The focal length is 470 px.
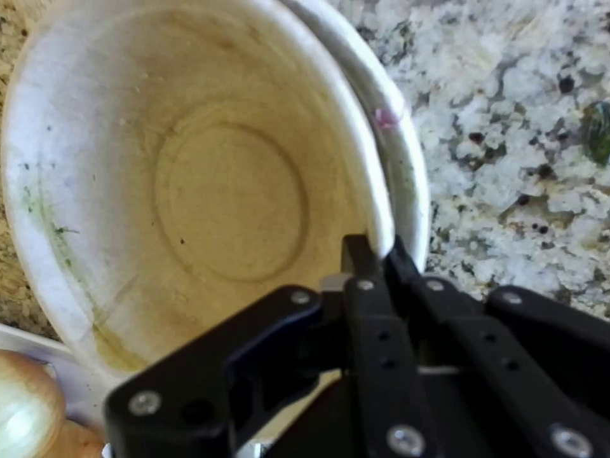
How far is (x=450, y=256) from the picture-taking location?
0.786 feet

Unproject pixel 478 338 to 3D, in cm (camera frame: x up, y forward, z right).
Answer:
(-2.3, 9.8, 3.6)

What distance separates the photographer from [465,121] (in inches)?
8.52

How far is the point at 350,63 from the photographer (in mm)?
156

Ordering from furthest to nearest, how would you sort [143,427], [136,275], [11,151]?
[136,275]
[11,151]
[143,427]

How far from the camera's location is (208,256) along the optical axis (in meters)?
0.25

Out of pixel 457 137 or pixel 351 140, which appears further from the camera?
pixel 457 137

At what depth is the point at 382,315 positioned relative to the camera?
10.7cm

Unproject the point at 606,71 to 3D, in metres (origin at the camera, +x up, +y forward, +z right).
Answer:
(0.064, 0.195, 0.123)

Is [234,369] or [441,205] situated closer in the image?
[234,369]

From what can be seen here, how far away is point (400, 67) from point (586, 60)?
7.5 cm

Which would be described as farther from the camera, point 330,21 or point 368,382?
point 330,21

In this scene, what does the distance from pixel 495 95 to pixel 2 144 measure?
219 millimetres

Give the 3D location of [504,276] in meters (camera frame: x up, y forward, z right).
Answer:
(-0.024, 0.235, 0.099)

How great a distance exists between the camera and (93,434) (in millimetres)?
75

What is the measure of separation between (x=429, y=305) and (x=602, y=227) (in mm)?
141

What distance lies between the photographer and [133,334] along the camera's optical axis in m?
0.23

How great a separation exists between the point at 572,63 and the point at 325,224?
0.12 meters

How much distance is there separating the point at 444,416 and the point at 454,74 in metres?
0.17

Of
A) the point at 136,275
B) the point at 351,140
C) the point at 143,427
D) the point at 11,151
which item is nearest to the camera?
the point at 143,427

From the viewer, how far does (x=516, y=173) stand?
0.22 m

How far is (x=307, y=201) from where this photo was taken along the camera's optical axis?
0.728ft
